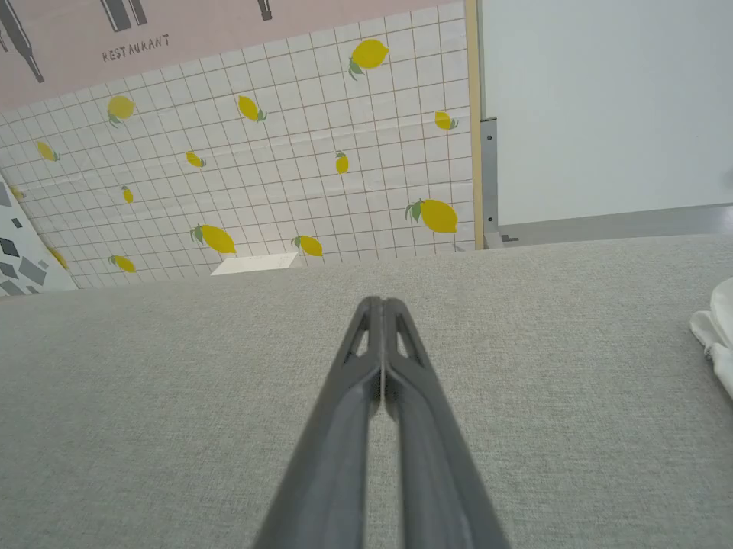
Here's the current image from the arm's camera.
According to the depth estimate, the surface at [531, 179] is 0.986 m from the camera.
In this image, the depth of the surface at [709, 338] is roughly 0.222 m.
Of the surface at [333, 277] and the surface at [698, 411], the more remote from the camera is the surface at [333, 277].
